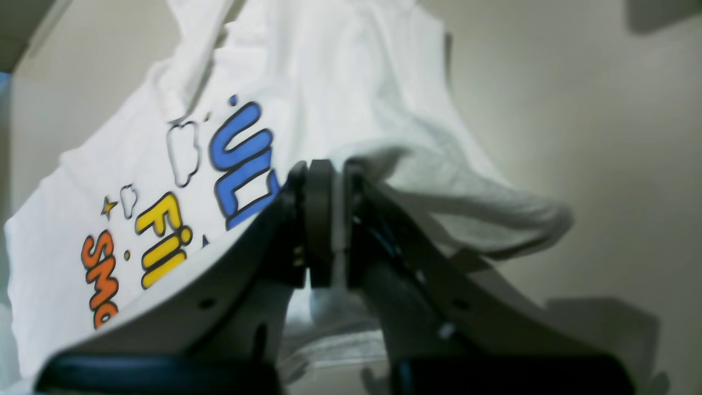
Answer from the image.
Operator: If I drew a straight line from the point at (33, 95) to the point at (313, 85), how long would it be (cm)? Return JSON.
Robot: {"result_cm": 51.3}
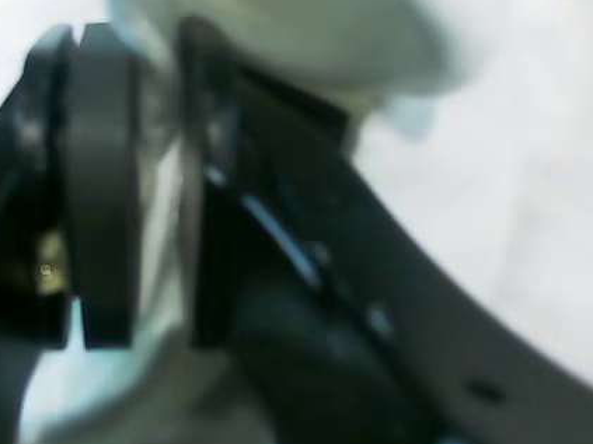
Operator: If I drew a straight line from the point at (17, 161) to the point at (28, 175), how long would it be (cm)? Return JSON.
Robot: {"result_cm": 0.2}
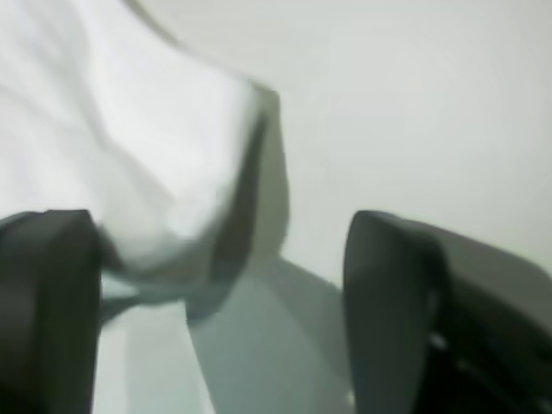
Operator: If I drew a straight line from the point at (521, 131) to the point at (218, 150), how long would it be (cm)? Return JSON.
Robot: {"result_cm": 6.4}
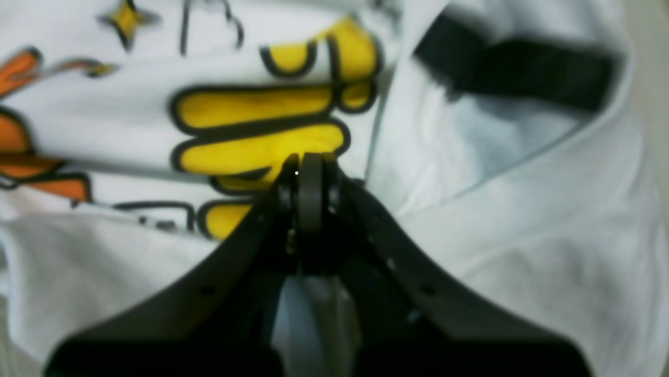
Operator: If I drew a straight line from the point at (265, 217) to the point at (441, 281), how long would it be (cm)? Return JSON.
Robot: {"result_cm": 5.0}
